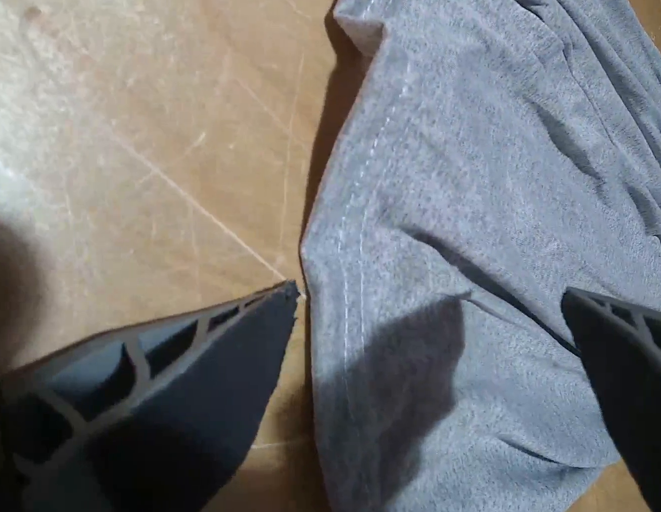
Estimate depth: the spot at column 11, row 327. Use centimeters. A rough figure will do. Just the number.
9

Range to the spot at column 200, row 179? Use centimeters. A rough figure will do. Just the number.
11

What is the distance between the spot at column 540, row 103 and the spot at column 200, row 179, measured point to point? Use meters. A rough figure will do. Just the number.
0.16

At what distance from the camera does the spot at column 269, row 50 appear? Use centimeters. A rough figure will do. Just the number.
12

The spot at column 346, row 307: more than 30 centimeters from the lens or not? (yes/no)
No

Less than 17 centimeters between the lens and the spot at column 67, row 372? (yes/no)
Yes

